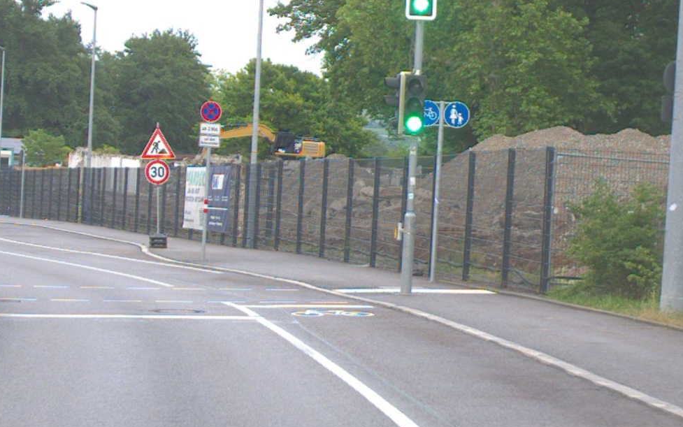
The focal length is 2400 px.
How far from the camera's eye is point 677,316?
27326mm

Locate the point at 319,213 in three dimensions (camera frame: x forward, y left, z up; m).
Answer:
(53.45, 0.50, 0.01)

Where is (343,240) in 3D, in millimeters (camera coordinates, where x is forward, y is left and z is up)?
(50914, -49, -562)

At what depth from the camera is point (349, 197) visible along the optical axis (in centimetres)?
5051

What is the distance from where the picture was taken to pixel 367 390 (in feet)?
60.8

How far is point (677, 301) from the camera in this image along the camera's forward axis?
90.6ft

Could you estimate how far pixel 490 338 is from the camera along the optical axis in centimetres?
2423

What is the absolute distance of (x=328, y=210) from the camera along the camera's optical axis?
5262 centimetres

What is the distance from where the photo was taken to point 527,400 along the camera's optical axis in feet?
57.8

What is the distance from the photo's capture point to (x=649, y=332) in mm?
25258

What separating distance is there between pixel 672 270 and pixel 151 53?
93.8ft

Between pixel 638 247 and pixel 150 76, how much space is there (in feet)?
89.8

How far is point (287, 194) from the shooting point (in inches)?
2248

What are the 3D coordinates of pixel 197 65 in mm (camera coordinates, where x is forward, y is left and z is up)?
(57713, 3471, 3555)
